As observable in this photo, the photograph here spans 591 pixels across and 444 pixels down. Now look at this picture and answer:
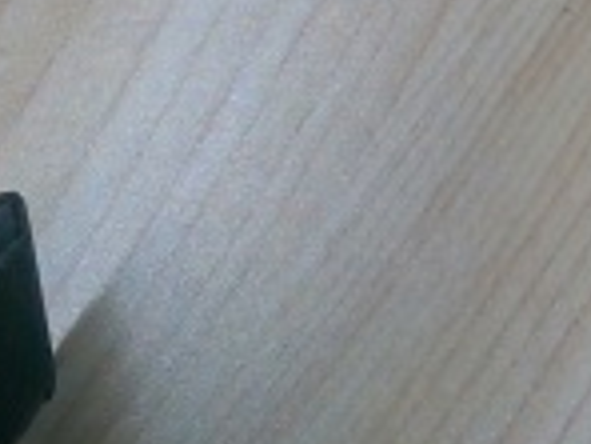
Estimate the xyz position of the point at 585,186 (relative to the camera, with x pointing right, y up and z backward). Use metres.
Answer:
(0.036, 0.004, -0.104)

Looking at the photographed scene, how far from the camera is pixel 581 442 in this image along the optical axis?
95mm

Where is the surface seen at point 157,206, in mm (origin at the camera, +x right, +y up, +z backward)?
(-17, 2, -110)

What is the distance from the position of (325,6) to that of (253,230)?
33mm

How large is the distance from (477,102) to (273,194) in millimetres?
29

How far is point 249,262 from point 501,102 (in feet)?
0.125

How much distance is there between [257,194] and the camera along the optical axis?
0.358ft

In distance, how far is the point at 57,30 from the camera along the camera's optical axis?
0.120 metres

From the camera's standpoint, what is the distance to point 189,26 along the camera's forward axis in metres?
0.119

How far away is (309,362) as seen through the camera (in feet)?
0.334

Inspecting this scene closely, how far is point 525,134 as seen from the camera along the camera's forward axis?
0.353 feet

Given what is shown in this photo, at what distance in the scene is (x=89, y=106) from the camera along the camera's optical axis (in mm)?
115

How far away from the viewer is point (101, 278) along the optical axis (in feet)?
0.353

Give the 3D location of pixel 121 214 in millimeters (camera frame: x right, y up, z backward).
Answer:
(-21, 1, -110)

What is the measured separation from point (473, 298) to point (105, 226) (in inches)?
1.80

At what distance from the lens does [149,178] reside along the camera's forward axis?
0.111 meters

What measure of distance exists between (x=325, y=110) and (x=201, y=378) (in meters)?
0.037

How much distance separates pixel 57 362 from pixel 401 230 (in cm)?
4.3
